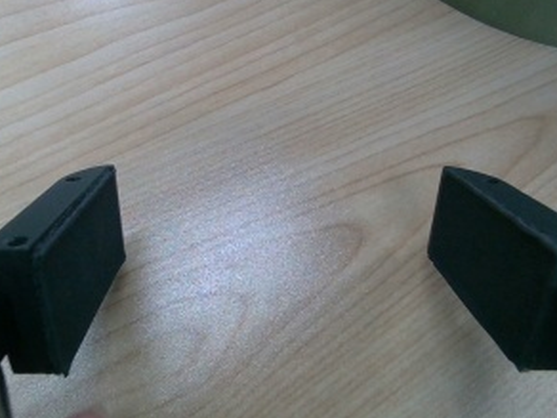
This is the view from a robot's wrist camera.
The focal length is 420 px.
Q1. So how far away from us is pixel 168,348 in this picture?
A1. Looks like 0.096m.

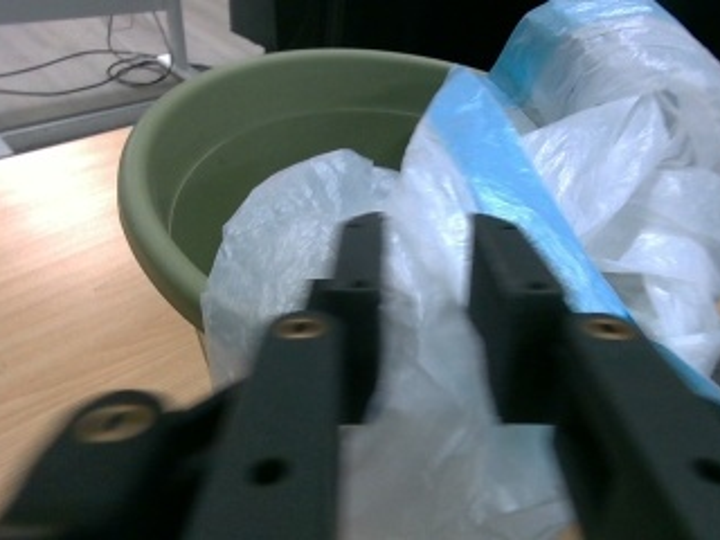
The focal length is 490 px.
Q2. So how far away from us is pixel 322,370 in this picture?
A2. Looks like 0.067m.

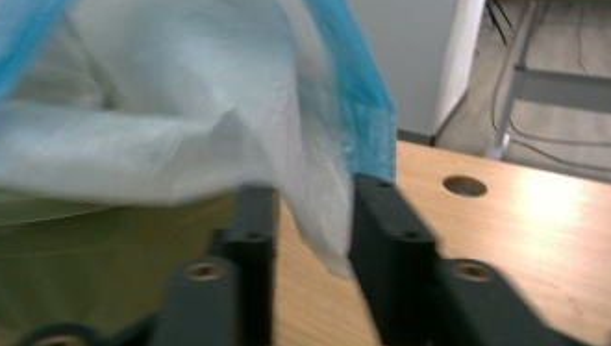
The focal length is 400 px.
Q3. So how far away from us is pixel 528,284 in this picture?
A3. Looks like 0.353m.

